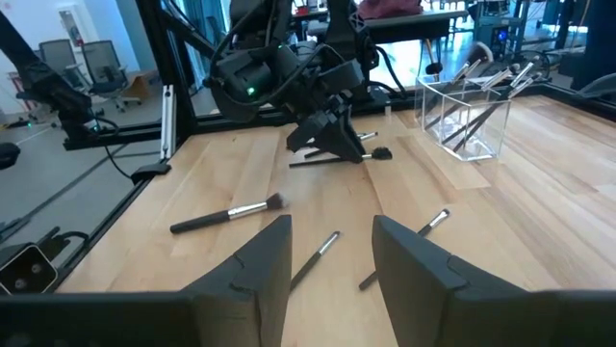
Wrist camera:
> In the camera image, which way should you move to go from the silver ferrule at 332,237 toward the black handle at 218,217, right or left?
left
> If you cut out the black handle at 218,217 and the silver ferrule at 332,237 and pasted them in a row reversing their left-to-right order, which would be leftmost, the black handle at 218,217 or the silver ferrule at 332,237?
the silver ferrule
